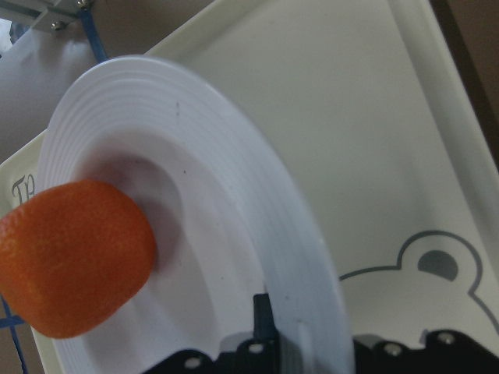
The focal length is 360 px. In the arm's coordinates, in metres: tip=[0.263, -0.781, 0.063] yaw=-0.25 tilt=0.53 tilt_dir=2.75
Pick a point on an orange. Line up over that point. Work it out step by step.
Orange: at (79, 245)
Going straight down, the gripper lands at: (317, 285)
Offset right in the picture: about -0.091 m
Offset up in the picture: about 0.030 m
Picture right, in the arm's axes = (cos(yaw), sin(yaw)) = (cos(-0.25), sin(-0.25)) = (0.969, -0.247)
Picture up, in the arm's axes = (-sin(yaw), cos(yaw)) = (0.247, 0.969)
Move = offset right * picture right + offset up * picture up = -0.091 * (0.969, -0.247) + 0.030 * (0.247, 0.969) = (-0.081, 0.052) m
Target = tip + move = (0.263, -0.781) + (-0.081, 0.052) = (0.182, -0.729) m
Length of the move = sqrt((-0.081)^2 + 0.052^2) = 0.096 m
Lined up before moving (within 0.02 m)? 0.096 >= 0.02, so no
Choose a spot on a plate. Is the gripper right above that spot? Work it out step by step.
Plate: at (139, 125)
Going straight down, the gripper lands at: (317, 285)
Offset right in the picture: about -0.051 m
Offset up in the picture: about 0.085 m
Picture right, in the arm's axes = (cos(yaw), sin(yaw)) = (cos(-0.25), sin(-0.25)) = (0.969, -0.247)
Picture up, in the arm's axes = (-sin(yaw), cos(yaw)) = (0.247, 0.969)
Move = offset right * picture right + offset up * picture up = -0.051 * (0.969, -0.247) + 0.085 * (0.247, 0.969) = (-0.028, 0.095) m
Target = tip + move = (0.263, -0.781) + (-0.028, 0.095) = (0.235, -0.686) m
Length of the move = sqrt((-0.028)^2 + 0.095^2) = 0.099 m
Lined up (within 0.02 m)? 0.099 >= 0.02, so no
